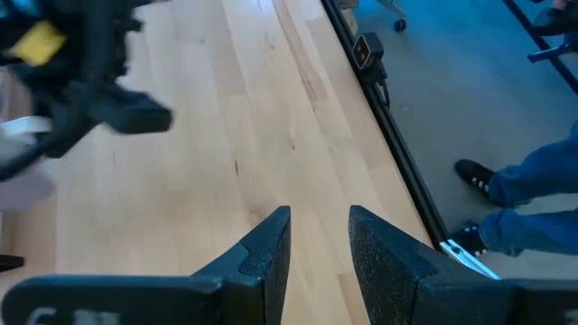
Advance the TCP 32 centimetres along its approach direction: would it remain short of the white mug located at (27,189)?
Answer:
No.
Lateral shift needed to align the end effector with the white mug located at (27,189) (centimeters)? Round it. Digits only. Count left as positive.
Answer:
+25
